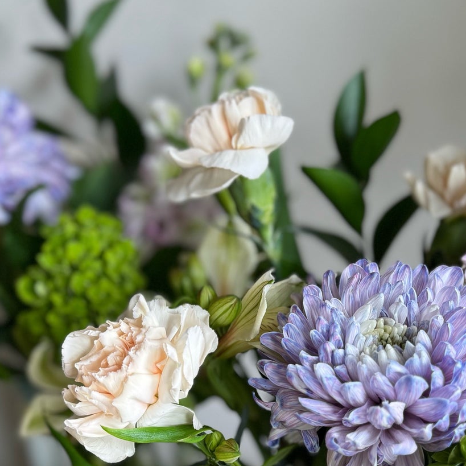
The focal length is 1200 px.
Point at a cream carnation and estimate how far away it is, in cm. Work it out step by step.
Position in the image: (135, 372)
Opposite edges: (73, 434), (198, 309)
Apparent size = √((198 − 73)² + (434 − 309)²) = 177 px
Actual size ≈ 6.6 cm
Distance from the camera = focal length × actual size ÷ apparent size = 1200 × 6.6 ÷ 177 = 44.7 cm
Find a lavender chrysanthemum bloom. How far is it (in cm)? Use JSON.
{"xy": [382, 376], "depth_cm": 41.5}
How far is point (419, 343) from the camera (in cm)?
42.4
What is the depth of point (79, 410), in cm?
44.7
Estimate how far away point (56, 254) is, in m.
0.593
